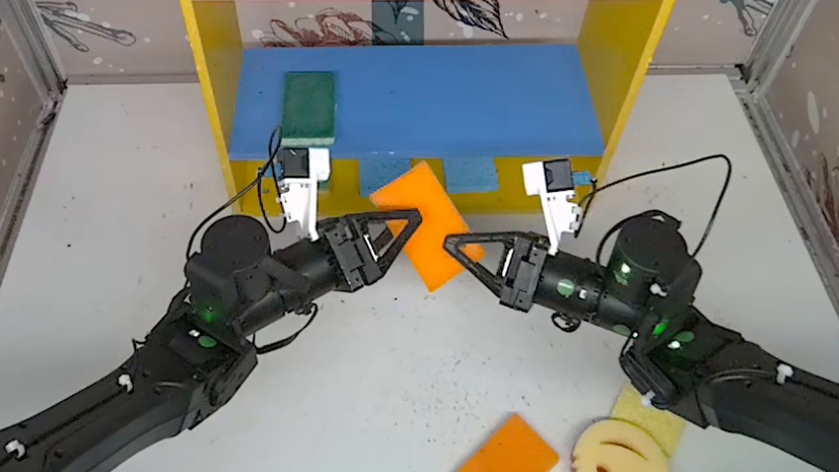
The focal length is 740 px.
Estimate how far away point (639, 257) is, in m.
0.615
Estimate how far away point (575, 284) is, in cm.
68.4
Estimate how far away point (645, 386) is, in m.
0.636
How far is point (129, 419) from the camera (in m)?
0.529
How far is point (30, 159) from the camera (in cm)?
119.8
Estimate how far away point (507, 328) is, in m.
0.947
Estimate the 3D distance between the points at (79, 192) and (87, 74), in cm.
26.1
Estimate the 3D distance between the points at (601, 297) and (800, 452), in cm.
19.0
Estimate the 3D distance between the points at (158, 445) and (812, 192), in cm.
102.6
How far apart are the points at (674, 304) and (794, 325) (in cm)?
45.6
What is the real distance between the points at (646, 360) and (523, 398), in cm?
28.3
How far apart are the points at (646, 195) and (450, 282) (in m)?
0.472
